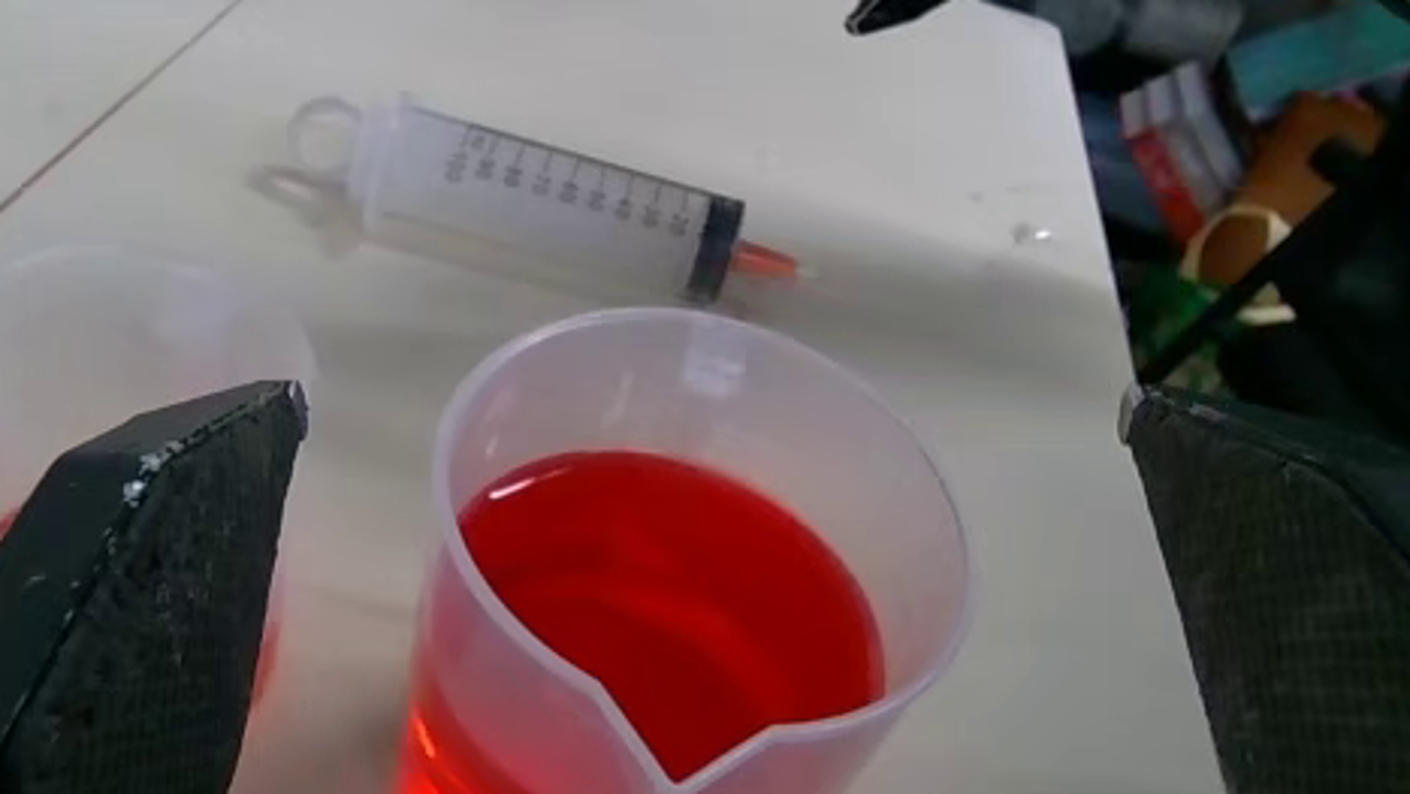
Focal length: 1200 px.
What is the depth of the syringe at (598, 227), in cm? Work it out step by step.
True size ≈ 18.7 cm
Edges: (292, 140), (788, 282)
Size in pixels = √((788 − 292)² + (282 − 140)²) = 516 px
Depth = focal length × true size ÷ size in pixels = 1200 × 18.7 ÷ 516 = 43.5 cm
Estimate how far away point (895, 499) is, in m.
0.23
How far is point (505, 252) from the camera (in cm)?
40.9
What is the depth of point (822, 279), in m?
0.44
